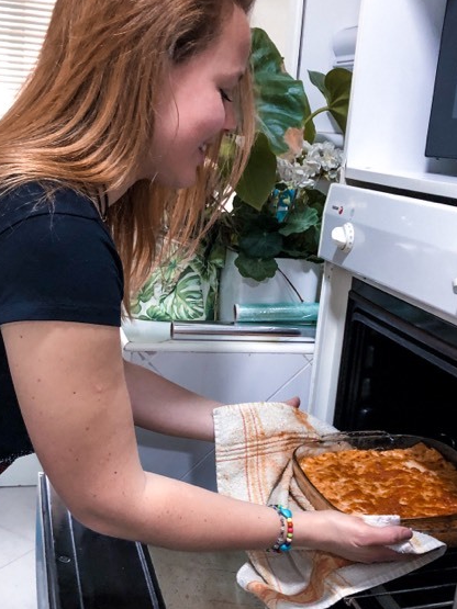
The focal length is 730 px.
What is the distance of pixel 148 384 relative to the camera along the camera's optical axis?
110 cm

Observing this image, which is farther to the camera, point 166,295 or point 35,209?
point 166,295

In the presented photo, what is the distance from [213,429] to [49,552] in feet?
0.96

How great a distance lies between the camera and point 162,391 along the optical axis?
43.4 inches

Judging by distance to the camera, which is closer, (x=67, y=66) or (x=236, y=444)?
(x=67, y=66)

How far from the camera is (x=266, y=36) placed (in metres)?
1.47

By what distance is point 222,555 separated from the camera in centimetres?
102

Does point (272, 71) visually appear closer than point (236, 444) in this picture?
No

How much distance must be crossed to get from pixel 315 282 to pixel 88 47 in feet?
3.03

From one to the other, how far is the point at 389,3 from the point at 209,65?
17.3 inches

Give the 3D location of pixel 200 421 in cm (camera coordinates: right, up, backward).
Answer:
(-4, -18, -109)

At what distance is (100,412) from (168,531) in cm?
16

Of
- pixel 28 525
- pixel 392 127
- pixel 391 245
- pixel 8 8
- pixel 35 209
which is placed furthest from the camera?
pixel 8 8

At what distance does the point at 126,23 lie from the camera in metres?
0.73

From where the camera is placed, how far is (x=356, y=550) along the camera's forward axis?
76 cm

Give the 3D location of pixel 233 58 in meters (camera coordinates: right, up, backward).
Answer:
(0.00, 0.26, -0.80)

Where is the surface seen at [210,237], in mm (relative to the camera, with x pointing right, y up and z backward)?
(-41, 148, -1647)

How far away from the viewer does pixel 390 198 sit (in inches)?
37.5

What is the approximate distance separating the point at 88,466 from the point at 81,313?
6.0 inches

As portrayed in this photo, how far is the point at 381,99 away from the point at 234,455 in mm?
569

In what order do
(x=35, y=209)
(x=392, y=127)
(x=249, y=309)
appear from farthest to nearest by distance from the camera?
(x=249, y=309) → (x=392, y=127) → (x=35, y=209)

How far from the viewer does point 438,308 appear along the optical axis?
832 millimetres

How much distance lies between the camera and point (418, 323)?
2.97 ft
